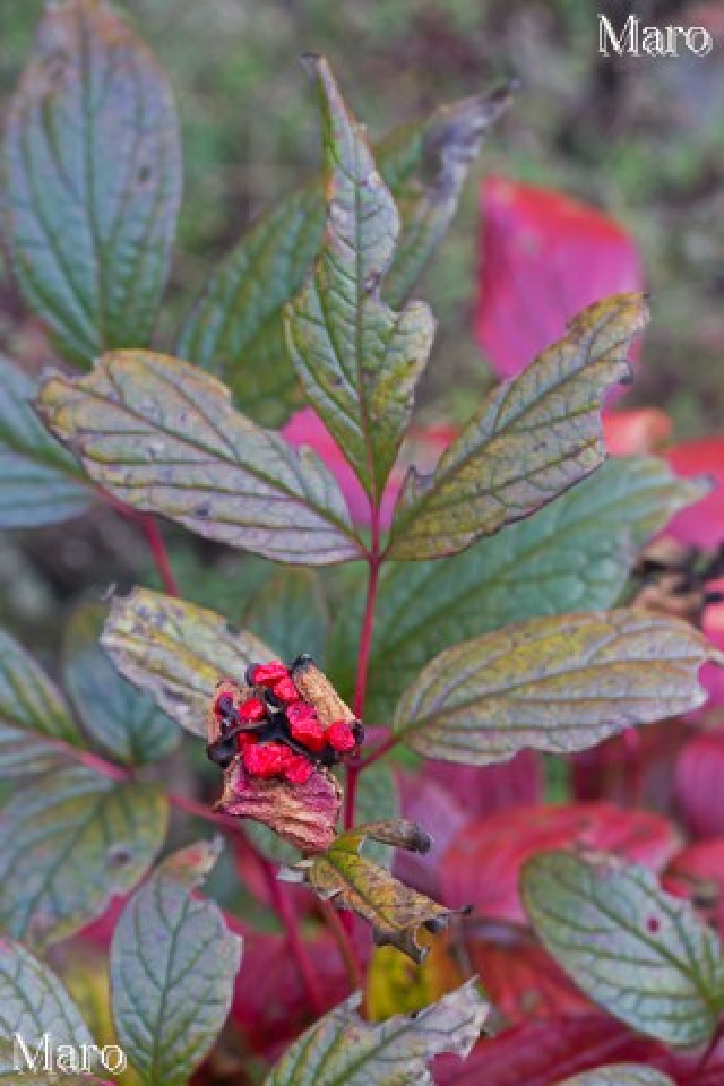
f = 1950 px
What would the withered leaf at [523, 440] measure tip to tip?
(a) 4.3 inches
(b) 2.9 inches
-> (b) 2.9 inches
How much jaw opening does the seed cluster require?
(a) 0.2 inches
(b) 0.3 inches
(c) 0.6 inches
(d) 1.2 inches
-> (d) 1.2 inches
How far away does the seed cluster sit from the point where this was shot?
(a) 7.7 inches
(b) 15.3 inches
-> (b) 15.3 inches
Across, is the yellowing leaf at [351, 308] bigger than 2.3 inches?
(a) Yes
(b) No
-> (b) No
